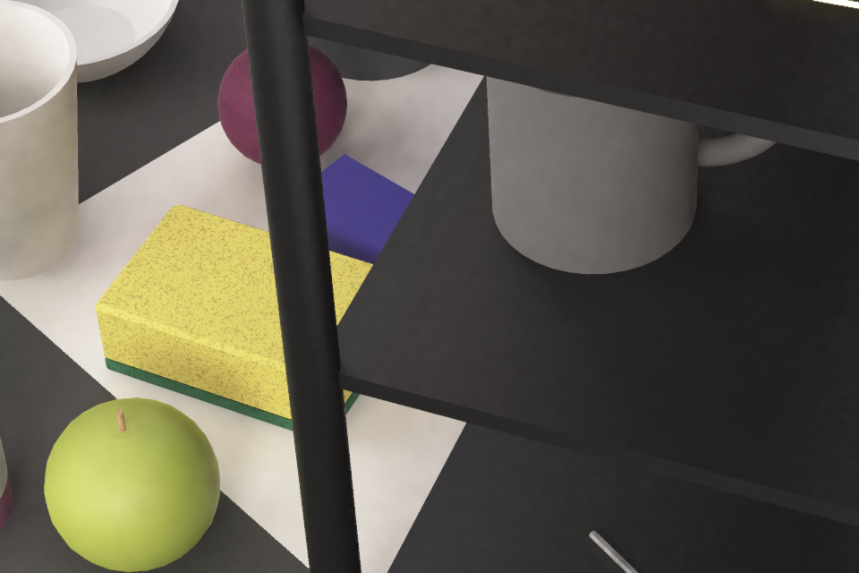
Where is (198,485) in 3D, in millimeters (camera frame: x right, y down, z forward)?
(-87, 75, 1102)

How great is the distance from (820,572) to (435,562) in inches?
5.76

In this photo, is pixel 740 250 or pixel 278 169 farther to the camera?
pixel 740 250

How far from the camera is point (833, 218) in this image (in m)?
1.019

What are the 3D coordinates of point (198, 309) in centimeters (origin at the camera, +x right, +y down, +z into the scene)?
(-9.3, 0.9, 117.8)

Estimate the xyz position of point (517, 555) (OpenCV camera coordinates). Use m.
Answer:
(0.034, 0.103, 1.118)

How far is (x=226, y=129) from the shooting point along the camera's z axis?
4.168ft

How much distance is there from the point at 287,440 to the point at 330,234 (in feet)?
0.315

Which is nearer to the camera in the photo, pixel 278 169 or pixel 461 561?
pixel 278 169

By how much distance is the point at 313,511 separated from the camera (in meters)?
1.020

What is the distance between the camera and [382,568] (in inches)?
44.34

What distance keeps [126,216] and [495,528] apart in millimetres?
249

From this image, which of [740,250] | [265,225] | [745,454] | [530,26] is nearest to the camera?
[530,26]

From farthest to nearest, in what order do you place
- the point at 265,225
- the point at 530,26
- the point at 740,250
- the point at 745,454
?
the point at 265,225 → the point at 740,250 → the point at 745,454 → the point at 530,26

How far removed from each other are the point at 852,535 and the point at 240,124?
32.7 cm

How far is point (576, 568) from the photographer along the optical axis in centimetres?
111.2

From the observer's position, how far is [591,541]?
1.122 meters

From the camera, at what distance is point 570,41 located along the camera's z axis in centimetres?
85.5

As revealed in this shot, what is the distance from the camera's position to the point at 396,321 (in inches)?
39.11

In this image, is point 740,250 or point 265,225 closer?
point 740,250

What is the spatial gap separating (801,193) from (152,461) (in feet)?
0.861

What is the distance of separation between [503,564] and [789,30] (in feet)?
1.075

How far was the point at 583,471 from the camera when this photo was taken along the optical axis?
114.7cm
